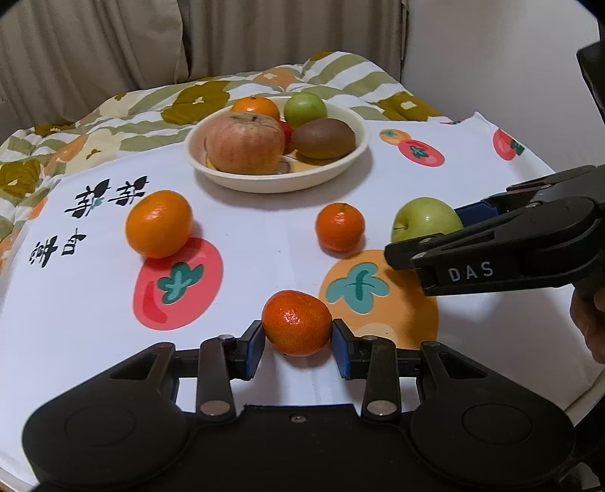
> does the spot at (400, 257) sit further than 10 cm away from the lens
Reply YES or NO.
YES.
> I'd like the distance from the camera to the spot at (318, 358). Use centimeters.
~16.5 cm.
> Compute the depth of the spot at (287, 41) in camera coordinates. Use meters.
~1.014 m.
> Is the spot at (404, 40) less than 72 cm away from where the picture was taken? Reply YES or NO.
NO.
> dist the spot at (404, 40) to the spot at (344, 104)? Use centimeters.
~78.0 cm.
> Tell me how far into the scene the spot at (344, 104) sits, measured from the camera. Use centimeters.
~71.8 cm.
